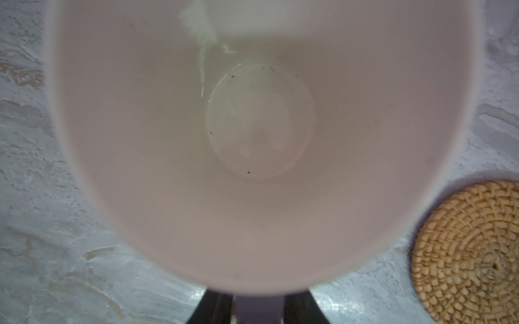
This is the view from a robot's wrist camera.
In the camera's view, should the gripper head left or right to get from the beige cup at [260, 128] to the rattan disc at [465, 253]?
right

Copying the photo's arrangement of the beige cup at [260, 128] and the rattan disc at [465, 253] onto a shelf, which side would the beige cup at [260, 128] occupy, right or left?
left

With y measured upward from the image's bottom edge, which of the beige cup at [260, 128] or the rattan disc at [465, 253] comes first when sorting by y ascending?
the rattan disc

